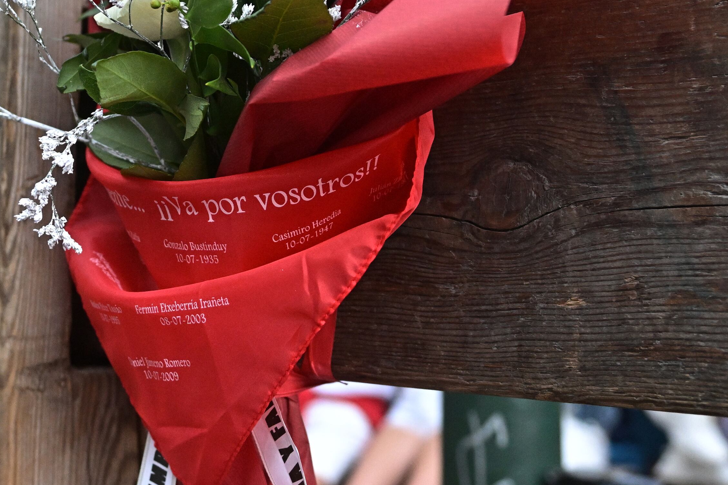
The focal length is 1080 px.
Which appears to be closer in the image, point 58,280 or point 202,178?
point 202,178

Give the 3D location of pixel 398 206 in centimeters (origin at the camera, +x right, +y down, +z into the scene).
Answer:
(3, -3, 97)

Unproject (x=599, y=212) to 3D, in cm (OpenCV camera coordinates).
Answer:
(20, -3, 96)

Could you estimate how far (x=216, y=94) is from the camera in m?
1.00

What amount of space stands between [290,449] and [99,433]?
0.97ft

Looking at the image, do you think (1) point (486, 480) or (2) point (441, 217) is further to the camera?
(1) point (486, 480)

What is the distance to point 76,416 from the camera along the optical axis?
4.06 feet

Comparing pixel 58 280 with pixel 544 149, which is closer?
pixel 544 149

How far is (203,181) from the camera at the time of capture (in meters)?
0.96

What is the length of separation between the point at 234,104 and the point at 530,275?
307 millimetres

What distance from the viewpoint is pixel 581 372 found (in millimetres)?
961

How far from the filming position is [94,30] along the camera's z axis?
117cm

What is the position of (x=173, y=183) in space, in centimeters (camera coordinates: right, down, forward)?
(-17, -5, 97)

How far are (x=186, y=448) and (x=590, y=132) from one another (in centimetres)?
46

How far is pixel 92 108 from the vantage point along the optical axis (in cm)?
120

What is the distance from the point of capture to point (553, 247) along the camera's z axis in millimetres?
977

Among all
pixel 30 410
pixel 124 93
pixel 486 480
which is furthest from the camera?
pixel 486 480

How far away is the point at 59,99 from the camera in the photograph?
1.22 metres

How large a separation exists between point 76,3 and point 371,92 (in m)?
0.48

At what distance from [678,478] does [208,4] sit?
3146 millimetres

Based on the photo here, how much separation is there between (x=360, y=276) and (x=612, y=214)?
0.22 m

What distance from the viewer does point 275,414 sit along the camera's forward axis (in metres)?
1.08

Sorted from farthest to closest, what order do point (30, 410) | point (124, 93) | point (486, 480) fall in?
1. point (486, 480)
2. point (30, 410)
3. point (124, 93)
